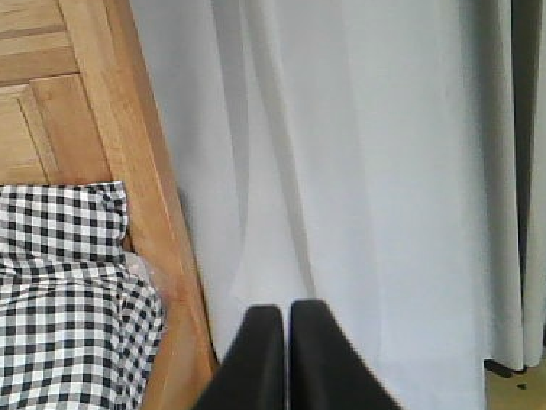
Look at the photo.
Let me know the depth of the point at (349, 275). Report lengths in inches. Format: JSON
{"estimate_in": 40.3}
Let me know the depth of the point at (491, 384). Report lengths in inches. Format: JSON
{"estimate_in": 52.7}
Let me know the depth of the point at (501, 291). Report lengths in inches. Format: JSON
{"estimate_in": 48.0}
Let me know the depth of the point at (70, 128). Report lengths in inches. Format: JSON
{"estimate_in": 34.9}
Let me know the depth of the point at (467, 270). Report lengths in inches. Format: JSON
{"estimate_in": 40.7}
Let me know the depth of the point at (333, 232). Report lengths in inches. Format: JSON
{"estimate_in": 39.0}
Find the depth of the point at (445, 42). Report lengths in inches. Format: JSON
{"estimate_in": 35.4}
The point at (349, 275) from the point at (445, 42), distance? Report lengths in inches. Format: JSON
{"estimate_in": 13.7}
